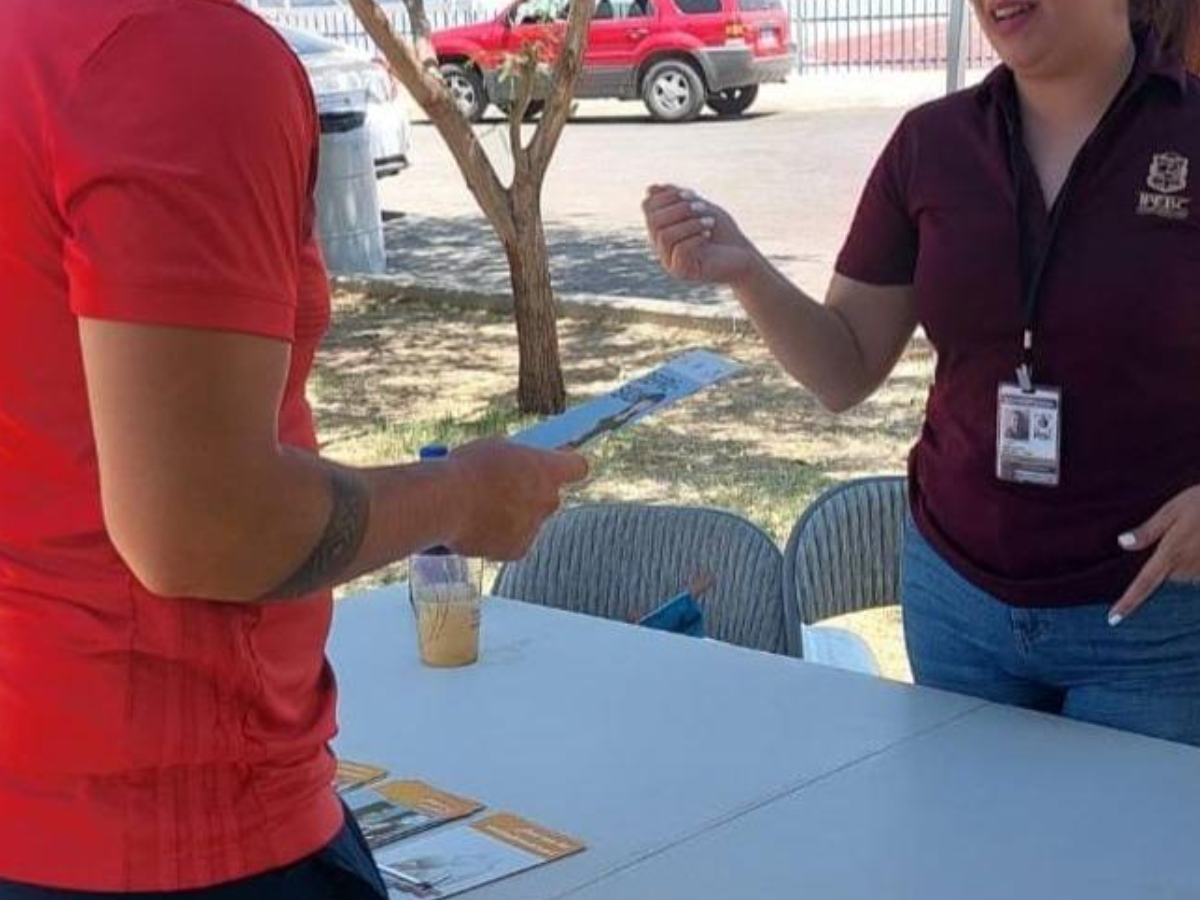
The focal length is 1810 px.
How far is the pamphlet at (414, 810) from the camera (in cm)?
199.1
